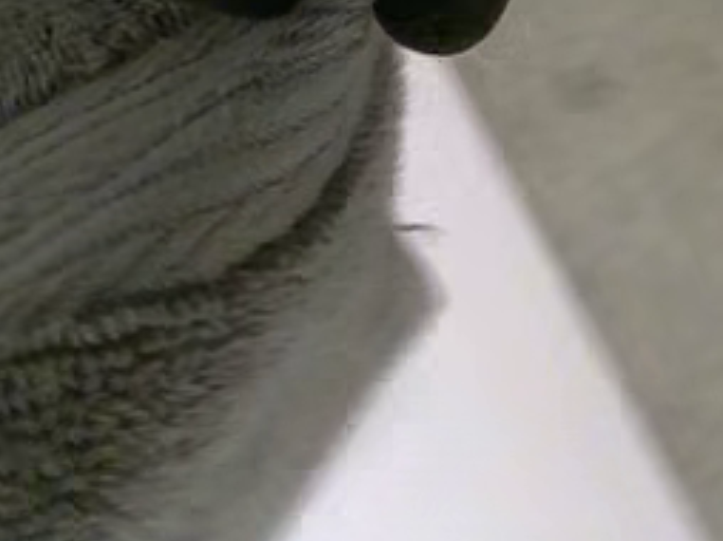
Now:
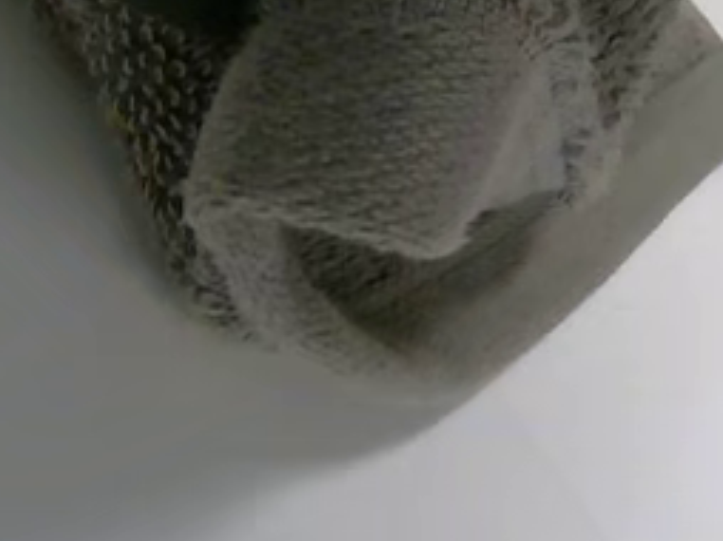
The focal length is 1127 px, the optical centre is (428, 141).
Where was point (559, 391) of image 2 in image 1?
out of view
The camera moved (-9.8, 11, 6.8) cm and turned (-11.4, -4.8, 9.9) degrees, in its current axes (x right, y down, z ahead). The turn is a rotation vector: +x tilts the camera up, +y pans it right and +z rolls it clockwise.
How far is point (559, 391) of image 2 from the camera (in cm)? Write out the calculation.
Same point in image 1: out of view, so can't triangulate
Depth by eye ≈ 16.0 cm
